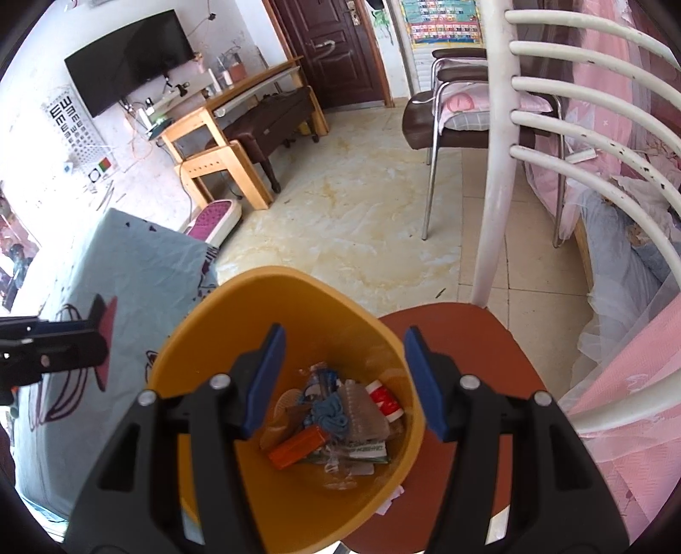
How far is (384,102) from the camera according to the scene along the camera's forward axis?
6.953 ft

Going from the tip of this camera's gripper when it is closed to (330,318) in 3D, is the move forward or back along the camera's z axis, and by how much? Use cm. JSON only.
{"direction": "forward", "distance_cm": 10.1}

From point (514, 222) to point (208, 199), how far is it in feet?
6.157

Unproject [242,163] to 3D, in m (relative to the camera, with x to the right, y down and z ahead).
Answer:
(-0.562, -0.582, 1.280)

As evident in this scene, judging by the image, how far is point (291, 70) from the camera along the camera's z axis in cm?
146.6

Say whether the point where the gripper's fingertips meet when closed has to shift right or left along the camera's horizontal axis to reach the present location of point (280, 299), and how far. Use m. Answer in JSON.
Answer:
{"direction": "left", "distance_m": 0.061}

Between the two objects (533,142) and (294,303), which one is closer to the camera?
(294,303)

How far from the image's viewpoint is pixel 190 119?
1.082 meters

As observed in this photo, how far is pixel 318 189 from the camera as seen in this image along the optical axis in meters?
1.474

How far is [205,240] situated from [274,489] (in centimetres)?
134.9

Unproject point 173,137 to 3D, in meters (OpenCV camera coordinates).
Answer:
(-1.069, -0.822, 1.214)

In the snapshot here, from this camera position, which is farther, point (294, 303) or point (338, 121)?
point (338, 121)

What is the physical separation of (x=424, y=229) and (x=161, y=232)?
90.4 centimetres

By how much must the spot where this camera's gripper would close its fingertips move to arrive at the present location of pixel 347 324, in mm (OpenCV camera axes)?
(0, 9, 85)

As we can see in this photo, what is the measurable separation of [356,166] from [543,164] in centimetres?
146.3

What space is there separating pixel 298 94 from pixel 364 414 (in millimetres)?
1938

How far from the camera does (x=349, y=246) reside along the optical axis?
1.128 m

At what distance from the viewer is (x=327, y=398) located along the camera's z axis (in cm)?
28.1

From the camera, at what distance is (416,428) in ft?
0.383

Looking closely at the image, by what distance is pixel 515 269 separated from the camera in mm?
816

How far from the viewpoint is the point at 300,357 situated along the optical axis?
0.324 m

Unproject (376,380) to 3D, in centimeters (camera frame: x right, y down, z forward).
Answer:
(3.8, 13.3, 29.5)

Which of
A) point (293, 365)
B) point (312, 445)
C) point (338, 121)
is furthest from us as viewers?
point (338, 121)

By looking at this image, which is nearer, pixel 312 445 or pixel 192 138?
pixel 312 445

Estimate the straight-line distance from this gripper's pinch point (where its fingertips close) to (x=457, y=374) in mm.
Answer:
63

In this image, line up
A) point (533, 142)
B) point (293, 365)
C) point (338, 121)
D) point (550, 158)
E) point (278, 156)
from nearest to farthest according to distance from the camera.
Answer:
point (550, 158) → point (293, 365) → point (533, 142) → point (278, 156) → point (338, 121)

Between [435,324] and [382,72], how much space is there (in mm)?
2350
